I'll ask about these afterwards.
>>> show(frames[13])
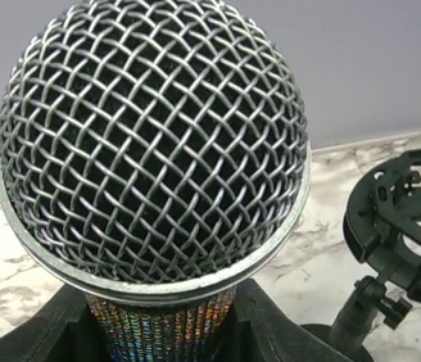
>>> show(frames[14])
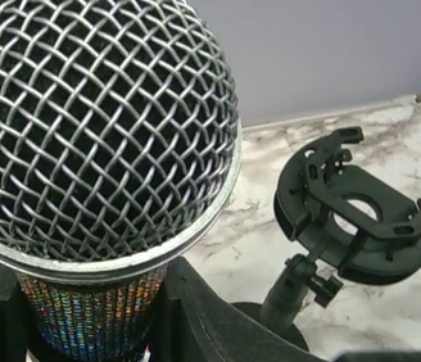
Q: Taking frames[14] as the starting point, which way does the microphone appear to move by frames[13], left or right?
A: Right
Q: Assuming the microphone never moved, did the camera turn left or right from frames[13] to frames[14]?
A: Right
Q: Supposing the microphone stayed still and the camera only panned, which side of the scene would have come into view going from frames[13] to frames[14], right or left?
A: Right
